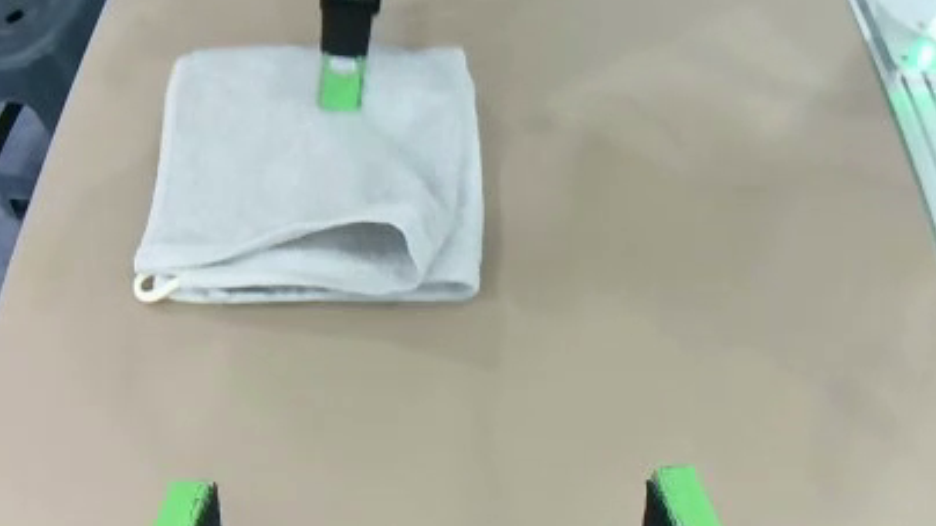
Question: 0.081 meters of clearance, enough for the cream-white towel?
Answer: nope

Question: If I'm looking through this camera, how far away is the cream-white towel? (Unit: metres)
Answer: 0.486 meters

